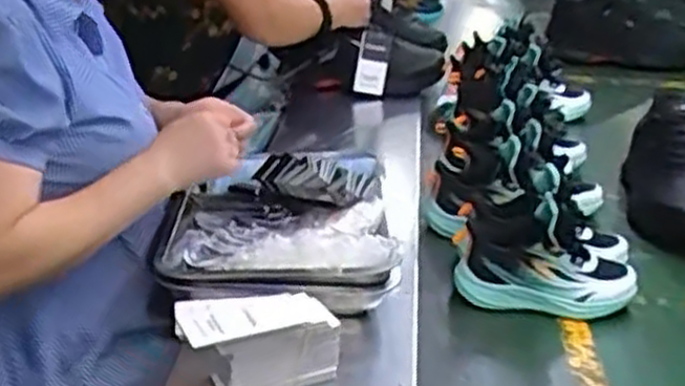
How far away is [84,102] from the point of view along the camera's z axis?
0.839 m

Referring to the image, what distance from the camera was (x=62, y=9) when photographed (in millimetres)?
824

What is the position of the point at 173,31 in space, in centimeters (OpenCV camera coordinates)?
(-26.4, -25.0, 130.4)

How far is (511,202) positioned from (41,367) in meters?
0.592

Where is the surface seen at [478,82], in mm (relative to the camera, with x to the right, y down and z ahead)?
(247, -201, 1569)

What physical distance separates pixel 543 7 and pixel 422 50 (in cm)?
74.6

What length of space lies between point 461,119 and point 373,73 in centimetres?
28.1

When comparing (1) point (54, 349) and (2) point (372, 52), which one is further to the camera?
(2) point (372, 52)

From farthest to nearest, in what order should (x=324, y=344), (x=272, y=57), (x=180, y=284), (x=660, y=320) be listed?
1. (x=272, y=57)
2. (x=660, y=320)
3. (x=180, y=284)
4. (x=324, y=344)

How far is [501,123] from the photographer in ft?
4.042

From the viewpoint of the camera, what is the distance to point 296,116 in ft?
5.669

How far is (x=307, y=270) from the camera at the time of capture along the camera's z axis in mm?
855

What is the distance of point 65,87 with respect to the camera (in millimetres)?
807

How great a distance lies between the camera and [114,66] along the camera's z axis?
957 millimetres

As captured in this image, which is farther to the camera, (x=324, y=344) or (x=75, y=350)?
(x=75, y=350)

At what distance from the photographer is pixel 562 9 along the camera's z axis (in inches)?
80.19

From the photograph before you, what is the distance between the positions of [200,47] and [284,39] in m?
0.142

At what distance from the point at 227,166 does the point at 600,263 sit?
43.4 cm

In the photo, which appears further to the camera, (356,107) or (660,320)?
(356,107)

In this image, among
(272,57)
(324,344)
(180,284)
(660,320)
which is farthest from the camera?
(272,57)

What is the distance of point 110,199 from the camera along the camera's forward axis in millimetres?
848

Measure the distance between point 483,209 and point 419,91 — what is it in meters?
0.596

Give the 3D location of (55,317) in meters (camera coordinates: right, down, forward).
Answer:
(-0.312, 0.135, 0.886)
